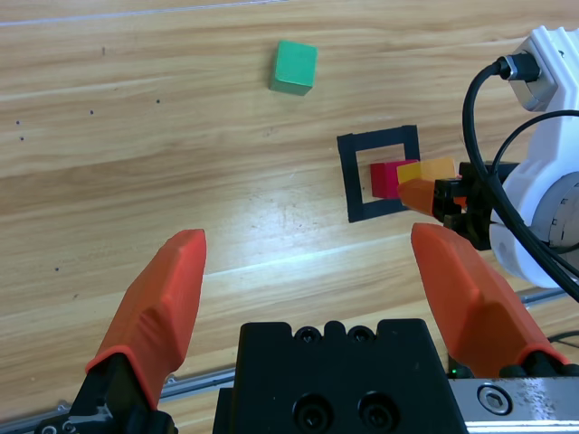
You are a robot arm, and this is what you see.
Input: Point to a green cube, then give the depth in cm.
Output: 296,66, 35.6cm
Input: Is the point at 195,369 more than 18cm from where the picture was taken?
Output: Yes
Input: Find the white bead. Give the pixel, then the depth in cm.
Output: Not visible
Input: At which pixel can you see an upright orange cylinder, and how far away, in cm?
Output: Not in frame
